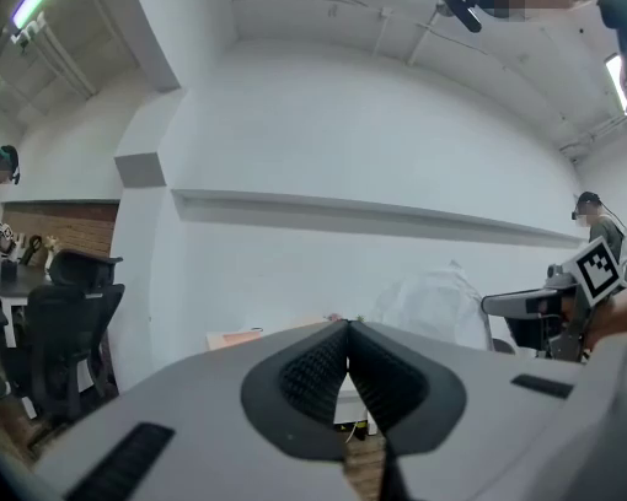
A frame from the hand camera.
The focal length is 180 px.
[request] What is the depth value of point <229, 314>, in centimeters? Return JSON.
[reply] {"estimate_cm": 106.7}
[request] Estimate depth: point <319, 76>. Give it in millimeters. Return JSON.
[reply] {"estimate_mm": 1089}
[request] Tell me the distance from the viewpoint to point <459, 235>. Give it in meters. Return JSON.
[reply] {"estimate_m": 1.153}
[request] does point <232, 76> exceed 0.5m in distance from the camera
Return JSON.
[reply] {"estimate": true}
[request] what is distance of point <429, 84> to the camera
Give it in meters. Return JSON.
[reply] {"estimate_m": 1.152}
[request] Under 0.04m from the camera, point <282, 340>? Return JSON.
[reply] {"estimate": false}
